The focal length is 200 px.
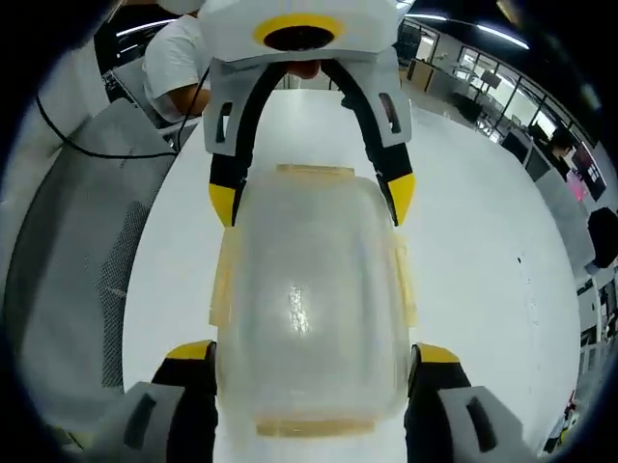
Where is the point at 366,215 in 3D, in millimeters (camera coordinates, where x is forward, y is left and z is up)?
(172, -49, 26)

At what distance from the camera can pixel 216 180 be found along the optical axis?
0.407ft

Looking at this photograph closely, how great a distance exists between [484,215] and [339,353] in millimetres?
334

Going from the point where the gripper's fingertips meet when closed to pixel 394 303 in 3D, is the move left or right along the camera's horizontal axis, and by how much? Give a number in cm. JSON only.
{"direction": "right", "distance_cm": 5.4}

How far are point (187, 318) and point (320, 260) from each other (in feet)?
0.452

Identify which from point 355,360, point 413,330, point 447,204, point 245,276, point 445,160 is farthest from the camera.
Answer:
point 445,160

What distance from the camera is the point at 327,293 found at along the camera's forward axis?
0.152 metres

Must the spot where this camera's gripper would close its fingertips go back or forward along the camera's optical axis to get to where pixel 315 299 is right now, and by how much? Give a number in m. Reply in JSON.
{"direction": "forward", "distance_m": 0.022}

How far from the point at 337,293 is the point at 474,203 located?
312 mm

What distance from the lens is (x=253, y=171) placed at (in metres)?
0.253

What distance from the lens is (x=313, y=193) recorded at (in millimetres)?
177

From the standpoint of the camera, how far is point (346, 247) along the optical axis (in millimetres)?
166

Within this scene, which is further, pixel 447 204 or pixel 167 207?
pixel 447 204

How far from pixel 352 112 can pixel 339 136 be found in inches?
4.89

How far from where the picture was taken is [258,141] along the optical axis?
288mm

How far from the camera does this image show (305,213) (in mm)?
173

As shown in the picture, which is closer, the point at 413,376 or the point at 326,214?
the point at 413,376

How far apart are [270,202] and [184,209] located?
0.131 m

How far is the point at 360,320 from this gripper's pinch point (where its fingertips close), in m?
0.030

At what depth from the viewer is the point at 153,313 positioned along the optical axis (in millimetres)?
157

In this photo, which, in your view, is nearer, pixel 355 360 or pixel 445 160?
pixel 355 360

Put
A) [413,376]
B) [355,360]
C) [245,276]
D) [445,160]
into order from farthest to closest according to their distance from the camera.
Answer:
1. [445,160]
2. [245,276]
3. [355,360]
4. [413,376]

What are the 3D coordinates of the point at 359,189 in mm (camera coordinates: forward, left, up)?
(177, -45, 51)

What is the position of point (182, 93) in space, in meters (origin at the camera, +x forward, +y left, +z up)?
(0.422, 0.417, 0.497)

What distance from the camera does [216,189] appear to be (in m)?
0.128

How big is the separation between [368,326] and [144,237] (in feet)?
0.885

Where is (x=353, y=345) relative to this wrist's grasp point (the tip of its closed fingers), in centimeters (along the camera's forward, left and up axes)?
(0.6, -2.1, -1.8)
